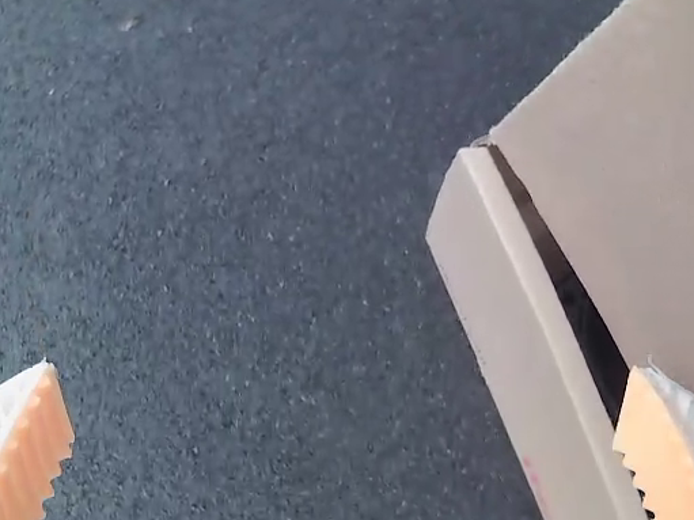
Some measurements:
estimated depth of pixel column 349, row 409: 9 inches
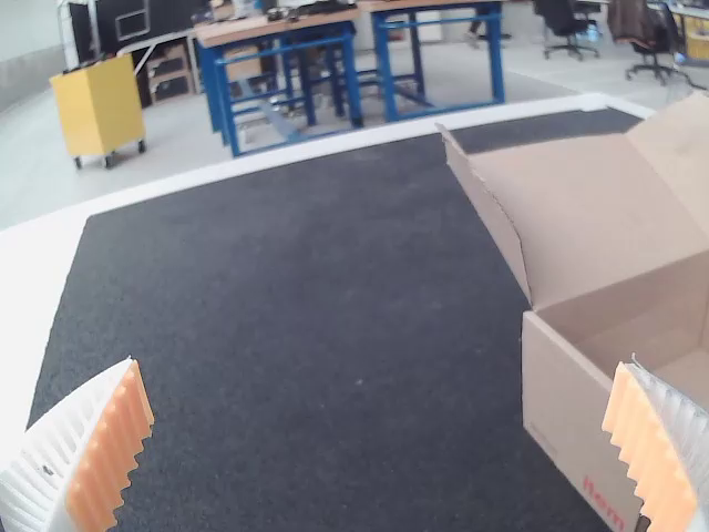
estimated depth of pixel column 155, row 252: 28 inches
